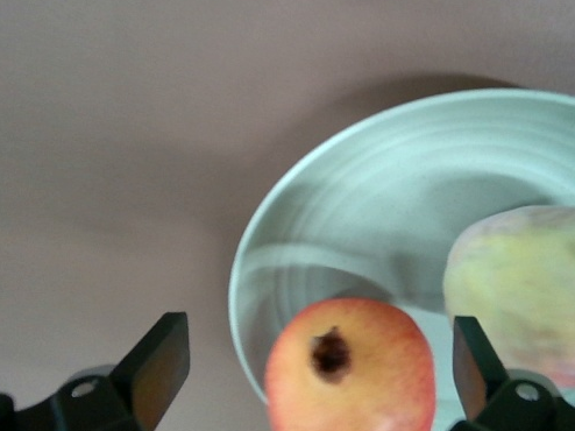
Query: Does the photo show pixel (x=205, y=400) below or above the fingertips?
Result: Below.
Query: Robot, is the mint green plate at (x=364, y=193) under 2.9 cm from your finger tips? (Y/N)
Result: N.
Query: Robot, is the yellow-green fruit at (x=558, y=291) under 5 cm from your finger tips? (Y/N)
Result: N.
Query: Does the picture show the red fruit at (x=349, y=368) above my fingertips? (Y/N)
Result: N.
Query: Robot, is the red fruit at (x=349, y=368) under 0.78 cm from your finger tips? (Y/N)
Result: N.
